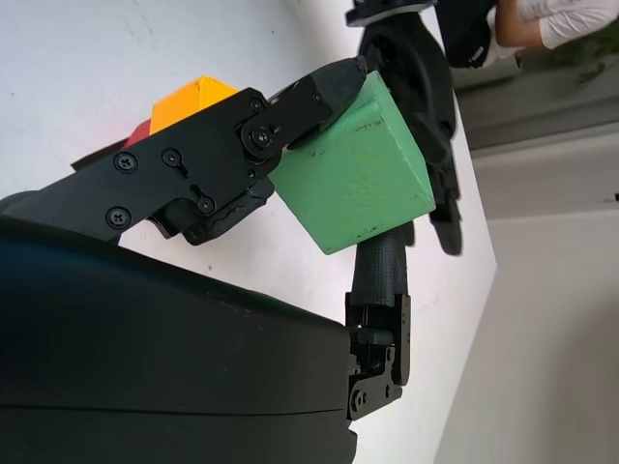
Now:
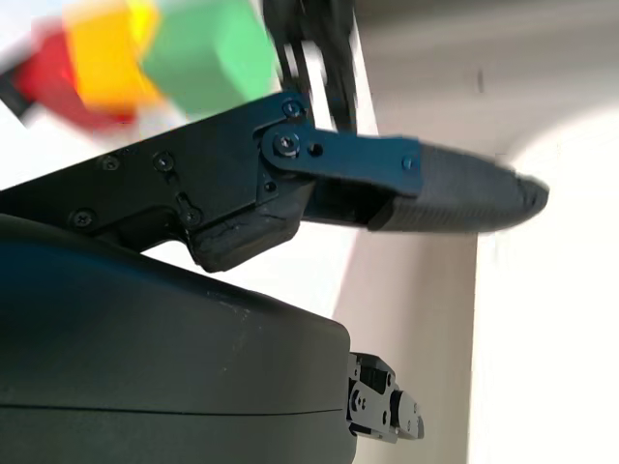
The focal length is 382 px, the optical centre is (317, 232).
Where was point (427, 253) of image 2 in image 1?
[559, 388]
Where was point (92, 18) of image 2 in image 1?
[169, 102]
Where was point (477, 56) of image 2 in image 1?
[606, 161]
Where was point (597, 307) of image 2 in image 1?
out of view
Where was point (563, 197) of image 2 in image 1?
out of view
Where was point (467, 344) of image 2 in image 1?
out of view
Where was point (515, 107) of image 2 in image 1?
out of view
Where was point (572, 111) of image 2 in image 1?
out of view
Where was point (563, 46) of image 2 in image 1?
out of view
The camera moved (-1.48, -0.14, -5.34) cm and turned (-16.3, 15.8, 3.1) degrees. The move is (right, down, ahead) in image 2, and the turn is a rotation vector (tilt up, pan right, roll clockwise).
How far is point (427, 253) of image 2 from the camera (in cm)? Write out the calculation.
Same point in image 1: (559, 388)
Lens distortion: small
With the camera's turn undone = (559, 388) rotated by (16.3, -15.8, -3.1) degrees = (424, 252)
Shift in x = 424 − 427 = -3 px, too small to triangulate
Depth ≈ 88.4 cm
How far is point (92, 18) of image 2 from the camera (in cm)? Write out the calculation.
Same point in image 1: (169, 102)
Lens distortion: small
With the camera's turn undone = (169, 102) rotated by (16.3, -15.8, -3.1) degrees = (-27, -63)
Shift in x = -27 − 92 = -119 px
Pixels from centre = -27 − 317 = -344 px
Depth = (focal length × move right − pixels from centre × move ahead) ÷ shift = (382 × (-1.48) − (-344) × (-5.34)) ÷ (-119) = (-565.36 − 1836.96) ÷ (-119) = -2402.32 ÷ (-119) = 20.2 cm
